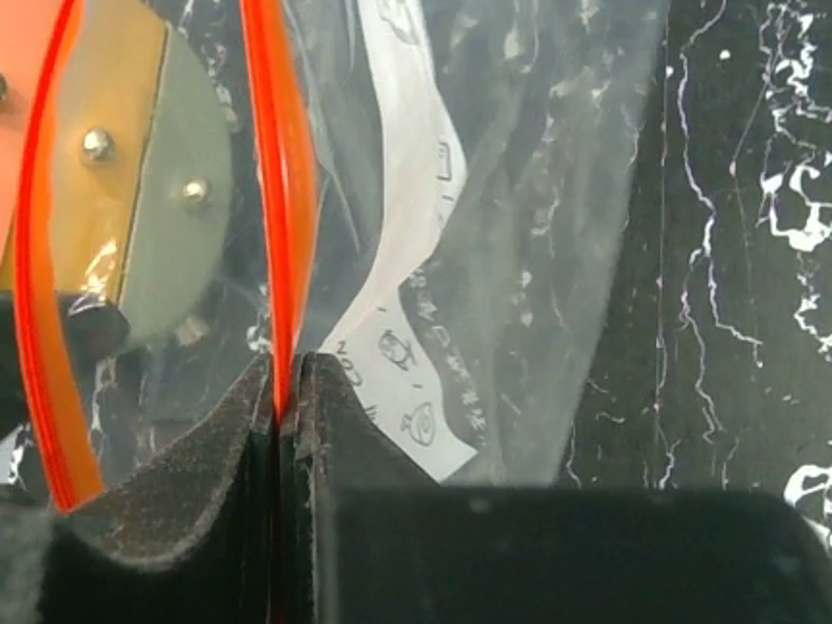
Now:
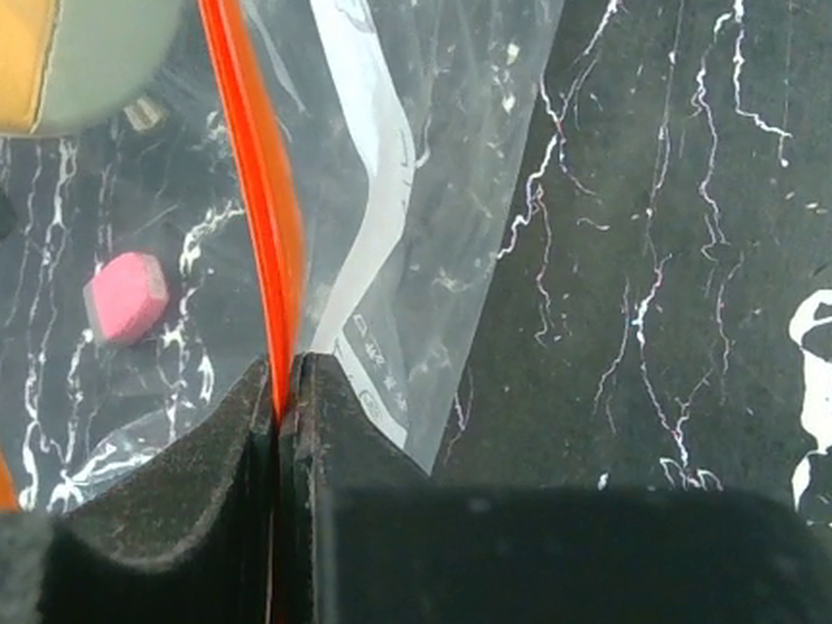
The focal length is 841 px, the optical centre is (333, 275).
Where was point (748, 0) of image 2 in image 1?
[713, 239]
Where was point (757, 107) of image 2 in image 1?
[732, 321]
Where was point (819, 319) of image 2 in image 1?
[806, 489]
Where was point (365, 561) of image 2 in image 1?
on the gripper
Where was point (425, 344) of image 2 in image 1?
hidden
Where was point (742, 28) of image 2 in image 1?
[711, 260]
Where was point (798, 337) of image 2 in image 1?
[792, 504]
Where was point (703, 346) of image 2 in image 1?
hidden
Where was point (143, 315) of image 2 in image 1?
hidden
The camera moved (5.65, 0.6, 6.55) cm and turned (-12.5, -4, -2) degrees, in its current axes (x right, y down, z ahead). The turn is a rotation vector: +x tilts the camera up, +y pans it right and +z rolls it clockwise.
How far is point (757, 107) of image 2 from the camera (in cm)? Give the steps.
Same point in image 1: (732, 321)
Lens distortion: small
With the camera's turn undone = (732, 321) rotated by (12.5, 4, 2) degrees = (813, 150)
Shift in x = 813 - 757 = 56 px
Pixels from centre = 813 - 333 = 480 px
Depth = (focal length * move right - pixels from centre * move ahead) / shift = (841 * 5.65 - 480 * 6.55) / 56 = (4751.65 - 3144) / 56 = 1607.65 / 56 = 28.7 cm
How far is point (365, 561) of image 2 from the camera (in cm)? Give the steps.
Same point in image 1: it moves with the camera, so can't triangulate
Depth ~ 3.7 cm
